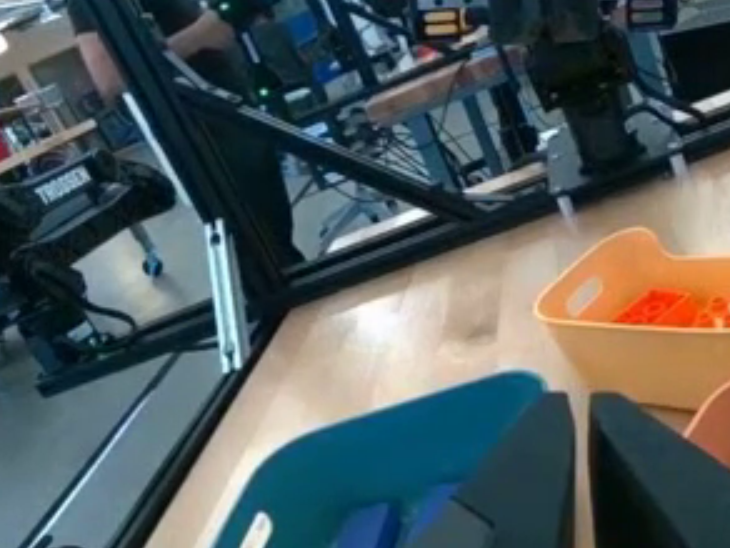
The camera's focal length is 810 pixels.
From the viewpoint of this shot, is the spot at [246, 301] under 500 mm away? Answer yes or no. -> no
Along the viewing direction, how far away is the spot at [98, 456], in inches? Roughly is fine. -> 117 in
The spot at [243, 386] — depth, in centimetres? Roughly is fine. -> 69 cm
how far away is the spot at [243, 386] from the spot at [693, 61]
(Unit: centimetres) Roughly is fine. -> 226 cm
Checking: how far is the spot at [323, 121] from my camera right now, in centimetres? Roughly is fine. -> 215 cm
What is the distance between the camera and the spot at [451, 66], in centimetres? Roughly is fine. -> 202 cm
